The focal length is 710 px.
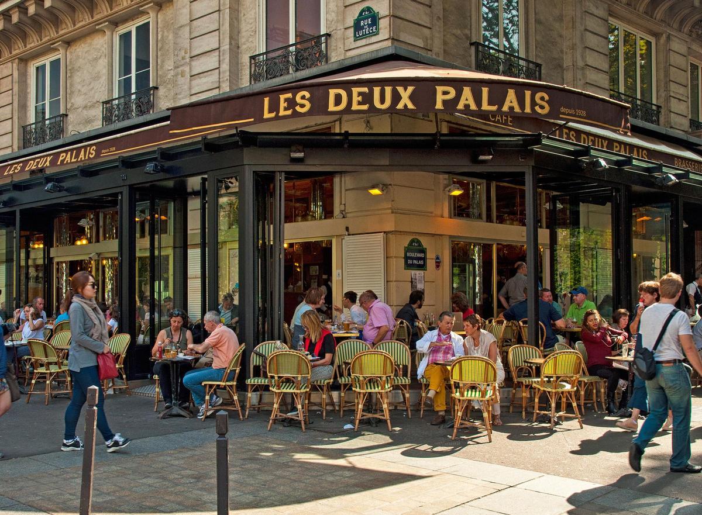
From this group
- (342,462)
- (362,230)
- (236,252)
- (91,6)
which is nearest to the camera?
(342,462)

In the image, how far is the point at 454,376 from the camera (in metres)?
7.69

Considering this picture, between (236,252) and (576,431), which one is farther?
(236,252)

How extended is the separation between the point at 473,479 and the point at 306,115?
4.53 meters

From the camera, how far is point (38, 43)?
60.6 ft

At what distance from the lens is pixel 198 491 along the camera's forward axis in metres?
5.70

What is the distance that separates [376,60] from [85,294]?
6.20m

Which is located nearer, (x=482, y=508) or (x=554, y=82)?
(x=482, y=508)

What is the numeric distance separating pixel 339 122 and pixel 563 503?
8.20 m

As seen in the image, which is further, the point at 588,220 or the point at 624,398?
the point at 588,220

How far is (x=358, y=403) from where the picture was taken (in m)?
8.26

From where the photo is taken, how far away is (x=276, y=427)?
8.37 meters

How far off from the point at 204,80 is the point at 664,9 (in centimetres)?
1092

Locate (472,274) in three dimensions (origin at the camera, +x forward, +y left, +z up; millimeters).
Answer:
(13602, -2320, -324)

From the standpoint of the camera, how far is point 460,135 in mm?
9664

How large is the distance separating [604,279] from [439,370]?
5.21 meters

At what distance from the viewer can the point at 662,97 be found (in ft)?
55.8

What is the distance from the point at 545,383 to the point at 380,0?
6680 mm

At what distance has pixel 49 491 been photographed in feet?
18.5

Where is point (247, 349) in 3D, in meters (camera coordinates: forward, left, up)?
(9.57, 1.39, -1.24)

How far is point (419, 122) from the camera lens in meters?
12.0

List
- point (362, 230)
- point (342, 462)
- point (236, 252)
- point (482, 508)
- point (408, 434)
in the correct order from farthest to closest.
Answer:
point (362, 230) > point (236, 252) > point (408, 434) > point (342, 462) > point (482, 508)

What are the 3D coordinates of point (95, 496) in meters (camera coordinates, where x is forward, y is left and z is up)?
(5.55, 1.99, -1.86)
